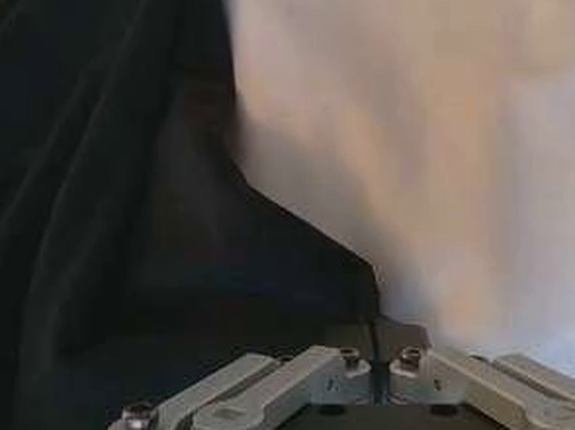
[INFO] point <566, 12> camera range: 0.24 m
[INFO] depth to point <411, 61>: 0.26 m
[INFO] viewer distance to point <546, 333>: 0.19 m
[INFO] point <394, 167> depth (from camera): 0.25 m
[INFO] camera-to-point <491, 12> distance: 0.25 m
